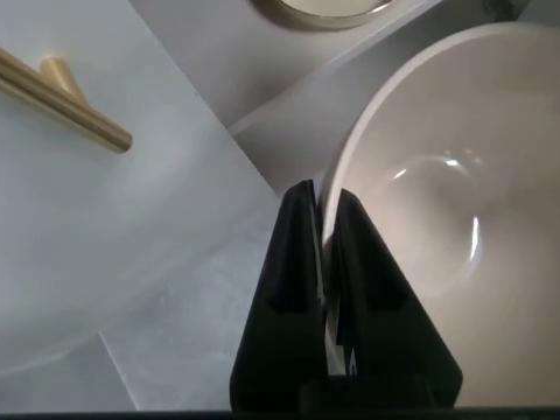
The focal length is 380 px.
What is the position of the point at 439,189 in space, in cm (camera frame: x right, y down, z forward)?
(6.9, -0.9, 16.2)

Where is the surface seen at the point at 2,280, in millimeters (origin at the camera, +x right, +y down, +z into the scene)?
(-204, 52, 285)

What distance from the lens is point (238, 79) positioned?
1.025 ft

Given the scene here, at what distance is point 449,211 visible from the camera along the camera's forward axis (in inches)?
6.45

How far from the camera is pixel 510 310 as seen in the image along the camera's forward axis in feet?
0.506

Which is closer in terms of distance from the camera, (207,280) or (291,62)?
(291,62)

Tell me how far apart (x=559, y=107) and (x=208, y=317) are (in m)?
0.644

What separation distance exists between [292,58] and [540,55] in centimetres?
21.8

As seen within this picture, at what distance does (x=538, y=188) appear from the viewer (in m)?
0.156

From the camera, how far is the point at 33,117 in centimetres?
17.6

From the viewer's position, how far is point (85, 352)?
27.13 inches

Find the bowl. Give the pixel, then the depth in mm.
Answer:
[504, 222], 163 mm

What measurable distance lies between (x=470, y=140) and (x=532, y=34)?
0.049m

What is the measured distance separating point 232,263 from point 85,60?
56.0 cm

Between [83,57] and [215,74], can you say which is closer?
[83,57]

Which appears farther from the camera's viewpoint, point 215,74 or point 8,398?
point 8,398

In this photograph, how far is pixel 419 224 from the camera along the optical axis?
16.2 centimetres

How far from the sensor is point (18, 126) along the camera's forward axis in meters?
0.175

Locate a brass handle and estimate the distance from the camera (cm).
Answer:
(32, 86), 12.7 cm
